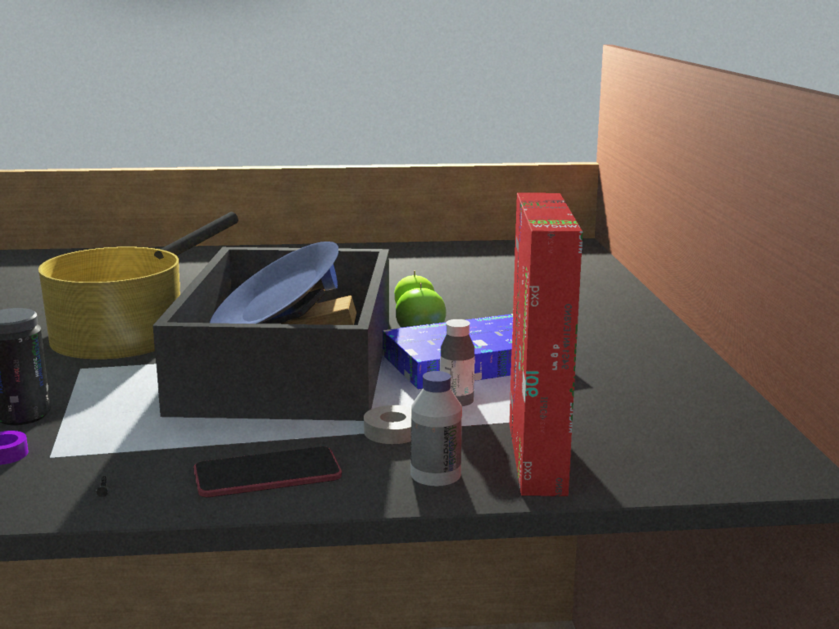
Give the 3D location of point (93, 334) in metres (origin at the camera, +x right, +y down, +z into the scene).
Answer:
(-0.462, 0.028, 1.446)

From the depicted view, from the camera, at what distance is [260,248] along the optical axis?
1582 millimetres

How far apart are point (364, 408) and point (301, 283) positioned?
0.675ft

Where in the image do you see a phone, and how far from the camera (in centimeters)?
(265, 471), 111.1 centimeters

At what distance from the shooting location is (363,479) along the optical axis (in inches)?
43.74

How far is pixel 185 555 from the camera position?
229.6 cm

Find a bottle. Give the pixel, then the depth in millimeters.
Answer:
(436, 432), 1078 millimeters

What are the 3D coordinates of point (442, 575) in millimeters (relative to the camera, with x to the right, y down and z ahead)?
(54, 608, 2375)

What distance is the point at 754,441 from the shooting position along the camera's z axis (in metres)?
1.205

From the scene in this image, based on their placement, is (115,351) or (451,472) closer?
(451,472)

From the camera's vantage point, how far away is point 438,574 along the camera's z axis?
237.3cm

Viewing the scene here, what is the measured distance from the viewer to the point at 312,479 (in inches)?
43.25

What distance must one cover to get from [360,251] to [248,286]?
21.1 cm

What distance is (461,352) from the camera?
1.278 meters

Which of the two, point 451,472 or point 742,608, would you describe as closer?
point 451,472

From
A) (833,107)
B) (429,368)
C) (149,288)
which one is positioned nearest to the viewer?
(833,107)

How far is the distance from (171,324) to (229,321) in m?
0.132

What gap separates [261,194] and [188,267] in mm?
236

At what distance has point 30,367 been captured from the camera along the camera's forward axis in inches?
48.24
